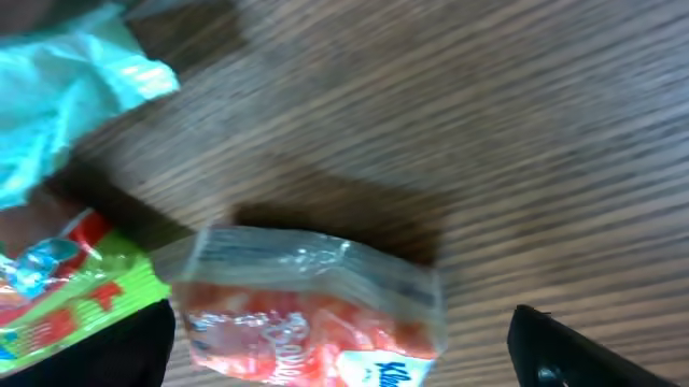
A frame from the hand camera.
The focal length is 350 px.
[request] In the camera image, which way should you not move to go from the packet at (x=312, y=312) toward the pale green pouch at (x=80, y=75), left or right?
[reply] Right.
[request] Which edge of the pale green pouch at (x=80, y=75), right or left as the camera sees it, should a person grab to hold it at the end farthest from the gripper?
[reply] Left.
[request] After mirroring the image left-to-right, which would appear higher, the pale green pouch at (x=80, y=75) or the packet at (x=312, y=312)?
[reply] The pale green pouch.
[request] After mirroring the image left-to-right, which would appear higher, the pale green pouch at (x=80, y=75) or the packet at (x=312, y=312)?
[reply] The pale green pouch.
